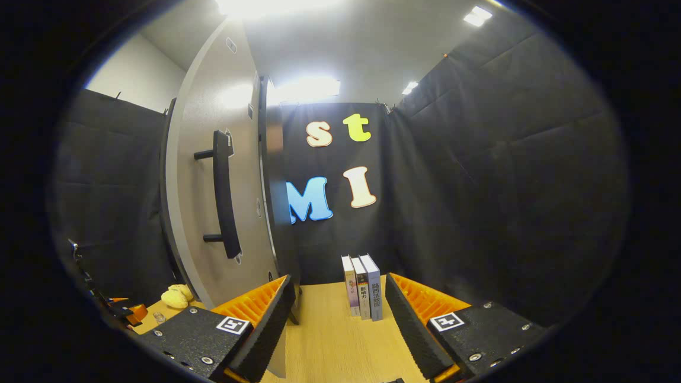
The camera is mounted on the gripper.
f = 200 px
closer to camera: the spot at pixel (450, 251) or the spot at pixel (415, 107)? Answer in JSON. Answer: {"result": "spot at pixel (450, 251)"}
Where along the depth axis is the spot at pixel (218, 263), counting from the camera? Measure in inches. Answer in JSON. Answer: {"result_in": 6.9}
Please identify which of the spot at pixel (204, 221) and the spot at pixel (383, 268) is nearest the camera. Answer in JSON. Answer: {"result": "spot at pixel (204, 221)"}
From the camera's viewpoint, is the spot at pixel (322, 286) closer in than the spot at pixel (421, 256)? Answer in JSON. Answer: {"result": true}
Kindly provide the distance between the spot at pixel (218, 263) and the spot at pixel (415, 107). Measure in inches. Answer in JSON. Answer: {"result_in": 47.8}
